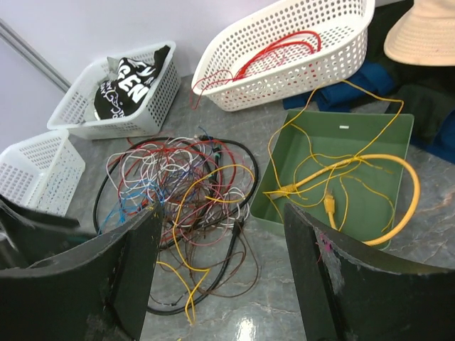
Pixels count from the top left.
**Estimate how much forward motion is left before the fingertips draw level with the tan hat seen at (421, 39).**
Approximately 0.302 metres.

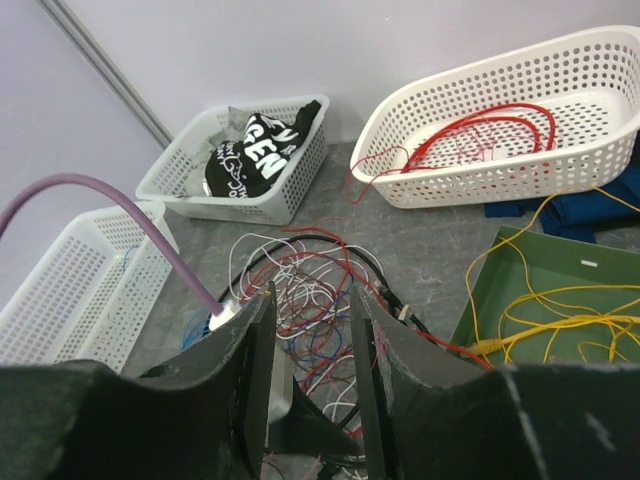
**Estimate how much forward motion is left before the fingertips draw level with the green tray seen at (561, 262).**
Approximately 0.176 metres.

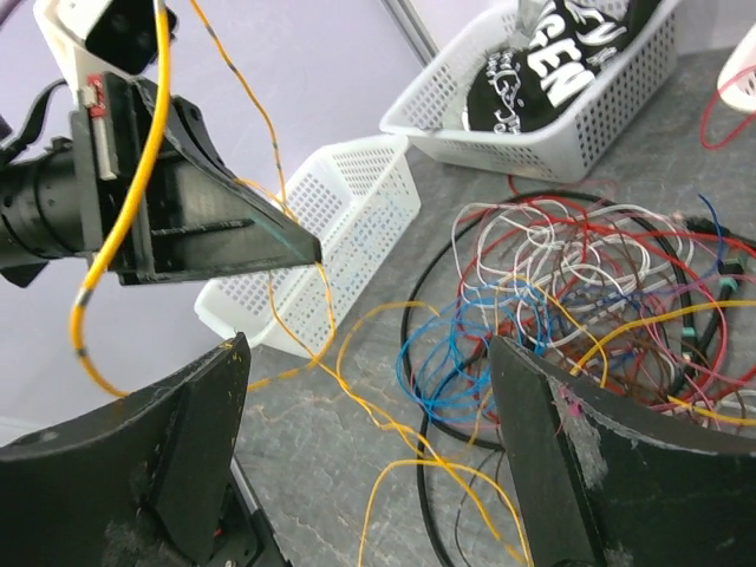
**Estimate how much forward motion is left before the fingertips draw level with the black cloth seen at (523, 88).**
Approximately 0.391 metres.

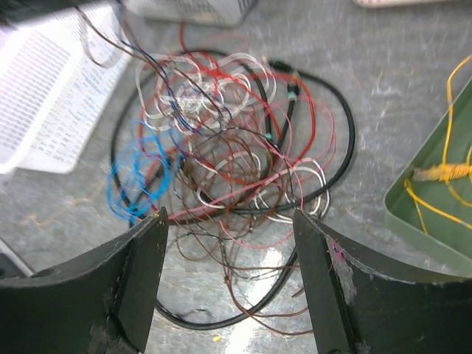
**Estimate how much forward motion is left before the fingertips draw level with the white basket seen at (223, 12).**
Approximately 0.397 metres.

